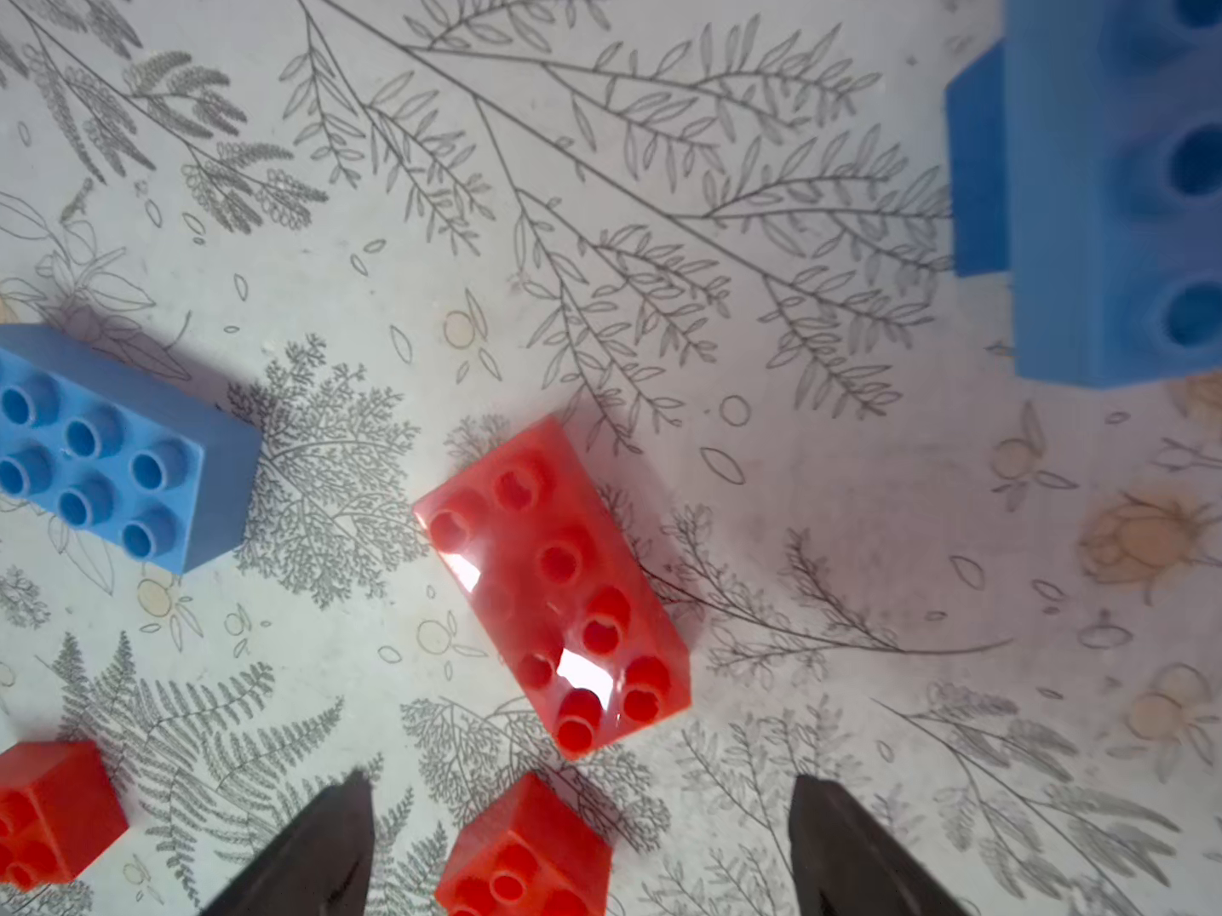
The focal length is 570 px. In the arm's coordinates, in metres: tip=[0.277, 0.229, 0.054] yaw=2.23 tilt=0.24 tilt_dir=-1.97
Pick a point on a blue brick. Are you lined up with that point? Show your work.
Blue brick: pixel (83, 436)
Going straight down, the gripper lands at: (615, 726)
Offset right in the image: about -0.117 m
Offset up in the image: about 0.053 m
Image right, in the arm's axes = (cos(yaw), sin(yaw)) = (cos(2.23), sin(2.23)) = (-0.612, 0.790)
Image up, in the arm's axes = (-sin(yaw), cos(yaw)) = (-0.790, -0.612)
Move = offset right * image right + offset up * image up = -0.117 * (-0.612, 0.790) + 0.053 * (-0.790, -0.612) = (0.030, -0.125) m
Goal = tip + move = (0.277, 0.229) + (0.030, -0.125) = (0.307, 0.104) m
Length of the move = sqrt(0.030^2 + (-0.125)^2) = 0.129 m
Lined up (within 0.02 m)? 0.129 >= 0.02, so no
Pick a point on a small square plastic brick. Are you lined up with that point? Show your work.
Small square plastic brick: pixel (520, 894)
Going straight down, the gripper lands at: (615, 726)
Offset right in the image: about -0.021 m
Offset up in the image: about -0.045 m
Image right, in the arm's axes = (cos(yaw), sin(yaw)) = (cos(2.23), sin(2.23)) = (-0.612, 0.790)
Image up, in the arm's axes = (-sin(yaw), cos(yaw)) = (-0.790, -0.612)
Move = offset right * image right + offset up * image up = -0.021 * (-0.612, 0.790) + (-0.045) * (-0.790, -0.612) = (0.048, 0.011) m
Goal = tip + move = (0.277, 0.229) + (0.048, 0.011) = (0.325, 0.240) m
Length of the move = sqrt(0.048^2 + 0.011^2) = 0.049 m
Lined up (within 0.02 m)? 0.049 >= 0.02, so no
